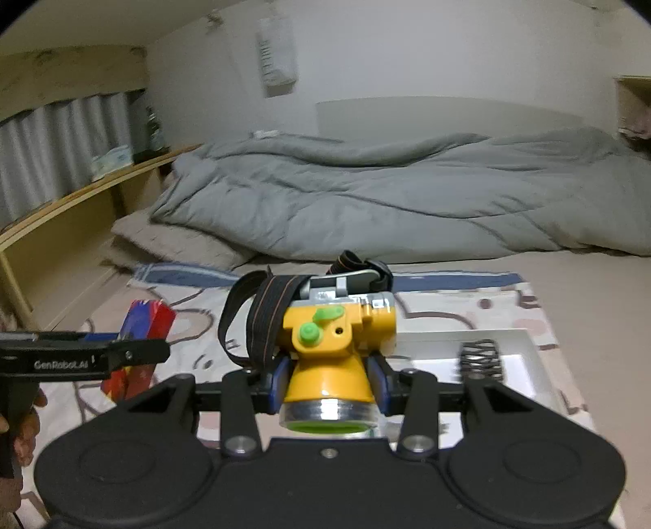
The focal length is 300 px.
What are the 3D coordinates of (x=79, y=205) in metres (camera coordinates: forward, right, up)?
(0.814, -0.941, 0.291)

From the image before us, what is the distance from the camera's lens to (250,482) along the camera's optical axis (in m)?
0.04

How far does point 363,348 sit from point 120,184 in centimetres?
133.2

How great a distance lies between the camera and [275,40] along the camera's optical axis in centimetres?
85.3

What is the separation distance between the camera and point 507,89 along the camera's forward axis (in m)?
0.86

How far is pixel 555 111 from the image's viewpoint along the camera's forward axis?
0.83 metres

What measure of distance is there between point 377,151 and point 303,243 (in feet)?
1.43

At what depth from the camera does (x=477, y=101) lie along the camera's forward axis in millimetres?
912

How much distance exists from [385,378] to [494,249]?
680mm

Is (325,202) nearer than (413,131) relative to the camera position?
Yes

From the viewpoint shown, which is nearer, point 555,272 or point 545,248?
point 555,272

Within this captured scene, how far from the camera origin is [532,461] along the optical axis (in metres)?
0.04

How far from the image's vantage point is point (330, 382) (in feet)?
0.37

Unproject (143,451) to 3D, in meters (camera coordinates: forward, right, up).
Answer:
(0.046, -0.038, -0.034)

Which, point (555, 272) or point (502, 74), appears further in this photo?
point (502, 74)

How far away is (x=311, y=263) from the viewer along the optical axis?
767 mm

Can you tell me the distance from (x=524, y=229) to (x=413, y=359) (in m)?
0.48

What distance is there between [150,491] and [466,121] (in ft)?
4.14

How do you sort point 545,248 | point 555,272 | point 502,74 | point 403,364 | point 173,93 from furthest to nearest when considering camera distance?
point 173,93 > point 502,74 > point 545,248 > point 555,272 > point 403,364

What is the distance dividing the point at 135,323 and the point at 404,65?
119.3cm

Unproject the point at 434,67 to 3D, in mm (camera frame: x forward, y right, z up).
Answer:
(891, 391, 818)

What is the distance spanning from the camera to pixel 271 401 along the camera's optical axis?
94 mm

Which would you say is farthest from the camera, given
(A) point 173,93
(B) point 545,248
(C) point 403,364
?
(A) point 173,93
